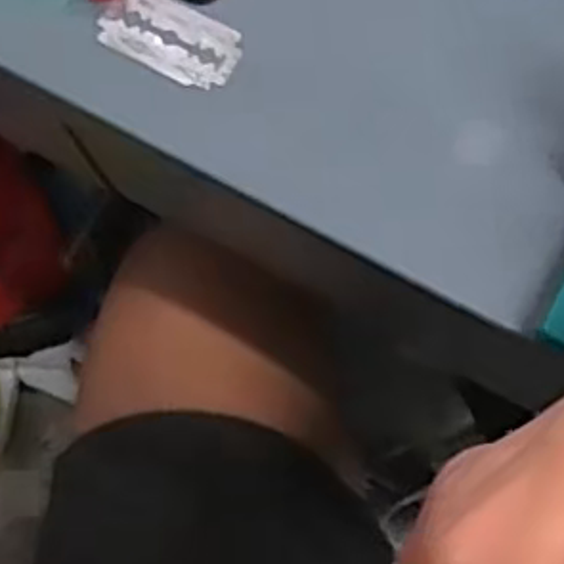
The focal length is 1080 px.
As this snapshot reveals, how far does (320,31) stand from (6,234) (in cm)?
67.4

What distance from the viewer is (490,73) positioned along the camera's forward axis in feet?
1.006

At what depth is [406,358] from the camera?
58.3 cm

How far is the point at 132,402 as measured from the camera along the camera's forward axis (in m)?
0.555

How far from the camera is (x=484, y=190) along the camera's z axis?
0.978 feet

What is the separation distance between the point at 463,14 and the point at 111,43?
104 millimetres

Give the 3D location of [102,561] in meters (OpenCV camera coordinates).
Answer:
(-0.084, 0.131, 0.550)

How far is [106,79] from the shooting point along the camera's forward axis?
1.029 ft

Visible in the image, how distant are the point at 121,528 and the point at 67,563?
0.028m

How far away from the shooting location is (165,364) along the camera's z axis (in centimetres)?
55.6

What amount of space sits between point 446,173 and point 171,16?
0.308ft

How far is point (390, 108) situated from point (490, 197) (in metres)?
0.040

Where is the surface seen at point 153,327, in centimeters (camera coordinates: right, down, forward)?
(-6.3, 2.2, 55.6)

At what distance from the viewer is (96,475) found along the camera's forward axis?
21.68 inches

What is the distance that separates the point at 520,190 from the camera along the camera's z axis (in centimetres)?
29.6

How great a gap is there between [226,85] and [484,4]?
0.081 meters

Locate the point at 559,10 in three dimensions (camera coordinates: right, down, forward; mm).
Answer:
(82, -80, 307)

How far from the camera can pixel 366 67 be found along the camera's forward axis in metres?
0.312
